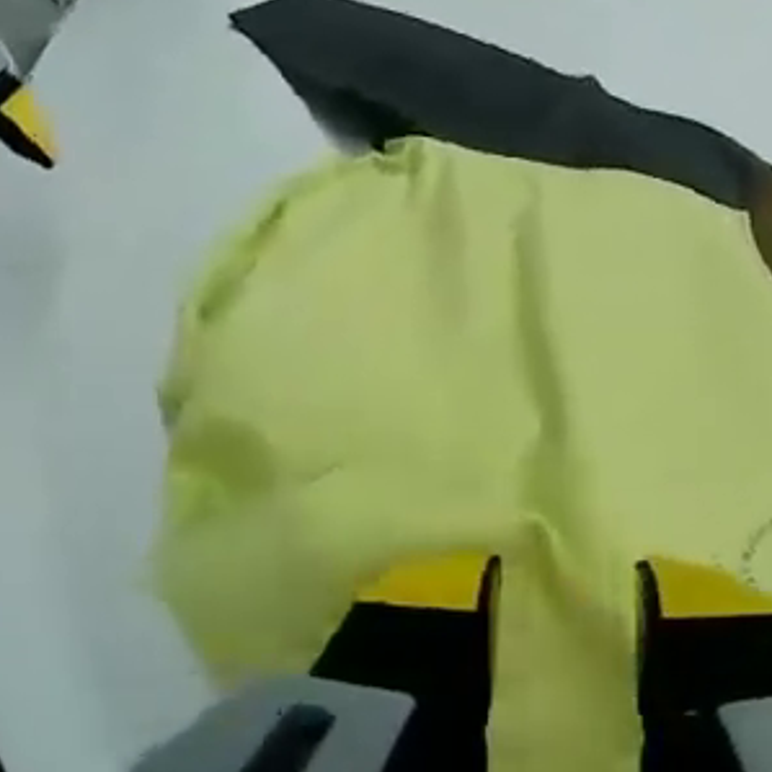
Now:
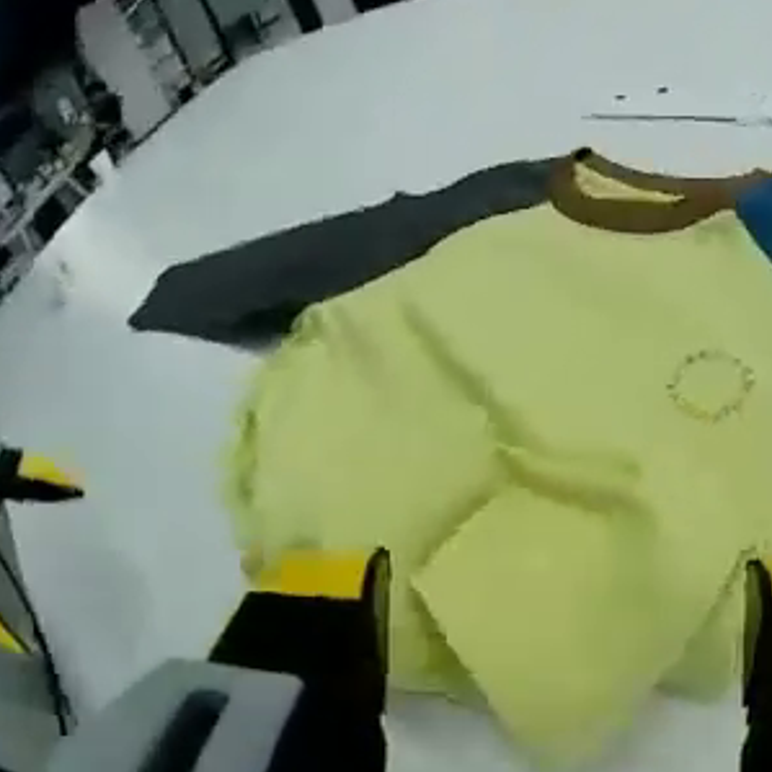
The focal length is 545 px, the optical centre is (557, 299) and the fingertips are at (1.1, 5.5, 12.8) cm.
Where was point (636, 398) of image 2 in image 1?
[705, 534]
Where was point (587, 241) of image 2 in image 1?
[763, 296]
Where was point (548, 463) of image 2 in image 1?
[579, 569]
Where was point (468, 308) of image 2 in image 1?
[592, 277]
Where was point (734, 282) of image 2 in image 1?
out of view
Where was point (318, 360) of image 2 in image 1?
[393, 201]
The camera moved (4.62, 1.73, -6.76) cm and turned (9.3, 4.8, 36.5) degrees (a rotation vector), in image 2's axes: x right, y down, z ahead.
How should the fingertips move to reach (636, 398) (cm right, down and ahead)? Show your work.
In image 1: (705, 534)
Lens distortion: too large to triangulate
Depth by eye ≈ 21.7 cm
Right of the camera = (x - centre x) × depth / focal length = (636 - 557) × 21.7 / 545 = 3.1 cm
Down from the camera = (y - centre y) × depth / focal length = (398 - 299) × 21.7 / 545 = 3.9 cm
Offset = (right, down, depth) - fingertips = (3.1, 3.9, 21.7) - (1.1, 5.5, 12.8) = (2.0, -1.6, 8.9) cm
If I closed now, would that point be between the fingertips? no
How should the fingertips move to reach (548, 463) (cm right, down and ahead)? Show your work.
In image 1: (579, 569)
Lens distortion: noticeable, but triangulation still works here
Corrected for the turn = (579, 569) rotated by (-9.3, -4.8, -36.5) degrees = (734, 619)
Parallax in x = 734 - 548 = 186 px
Pixels from centre = 734 - 557 = 177 px
Depth = (focal length × move right - pixels from centre × move ahead) / parallax = (545 × 4.62 - 177 × (-6.76)) / 186 = (2517.9 - (-1196.52)) / 186 = 3714.42 / 186 = 20.0 cm
Right of the camera ≈ -0.3 cm
Down from the camera ≈ 6.2 cm
Offset = (right, down, depth) - fingertips = (-0.3, 6.2, 20.0) - (1.1, 5.5, 12.8) = (-1.4, 0.7, 7.2) cm
If I closed now, would that point be between the fingertips? no
